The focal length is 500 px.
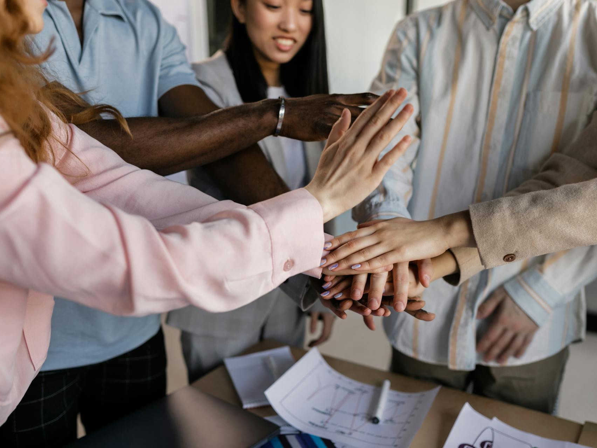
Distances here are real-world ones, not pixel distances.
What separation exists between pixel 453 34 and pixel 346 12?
183cm

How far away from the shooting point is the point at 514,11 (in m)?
1.17

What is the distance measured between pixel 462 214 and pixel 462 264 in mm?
110

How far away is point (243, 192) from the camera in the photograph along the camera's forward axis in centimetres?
114

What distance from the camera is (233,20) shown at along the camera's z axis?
152 cm

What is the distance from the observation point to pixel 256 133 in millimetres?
1033

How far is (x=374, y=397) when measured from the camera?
1.11 metres

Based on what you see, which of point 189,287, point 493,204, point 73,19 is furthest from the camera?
point 73,19

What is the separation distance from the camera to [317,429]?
3.29 ft

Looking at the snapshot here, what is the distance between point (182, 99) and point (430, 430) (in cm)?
90

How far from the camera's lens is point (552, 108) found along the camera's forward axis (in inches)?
45.1

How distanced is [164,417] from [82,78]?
730mm

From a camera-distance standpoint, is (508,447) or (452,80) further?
(452,80)

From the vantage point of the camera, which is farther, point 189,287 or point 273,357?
point 273,357

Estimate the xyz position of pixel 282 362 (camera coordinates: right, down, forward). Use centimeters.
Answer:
(-4, 35, 128)

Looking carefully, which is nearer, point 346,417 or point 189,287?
point 189,287

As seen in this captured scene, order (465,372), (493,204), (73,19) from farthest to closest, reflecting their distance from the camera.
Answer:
(465,372) > (73,19) > (493,204)

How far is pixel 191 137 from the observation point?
1029mm

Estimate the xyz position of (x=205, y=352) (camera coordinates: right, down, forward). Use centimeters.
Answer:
(-27, 37, 148)

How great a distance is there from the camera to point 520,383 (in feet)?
4.19

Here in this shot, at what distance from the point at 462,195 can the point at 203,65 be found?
2.66ft

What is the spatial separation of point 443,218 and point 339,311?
0.89 ft

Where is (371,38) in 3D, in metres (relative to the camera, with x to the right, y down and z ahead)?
(0.46, -1.15, 3.13)
